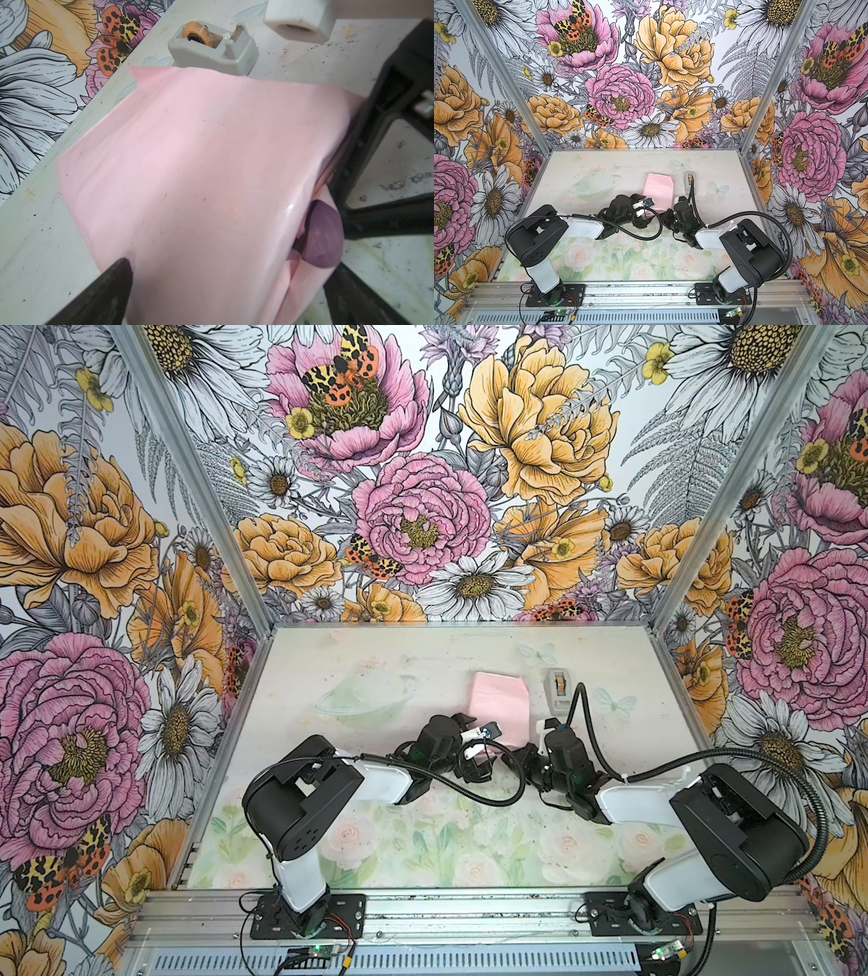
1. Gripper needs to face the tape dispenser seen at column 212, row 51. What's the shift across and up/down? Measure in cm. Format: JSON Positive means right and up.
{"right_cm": -1.7, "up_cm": 8.0}
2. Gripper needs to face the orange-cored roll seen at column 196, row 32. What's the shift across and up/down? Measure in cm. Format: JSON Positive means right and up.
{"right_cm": -3.6, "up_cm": 10.0}
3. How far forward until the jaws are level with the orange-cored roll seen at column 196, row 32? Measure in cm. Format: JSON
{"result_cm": 23.6}
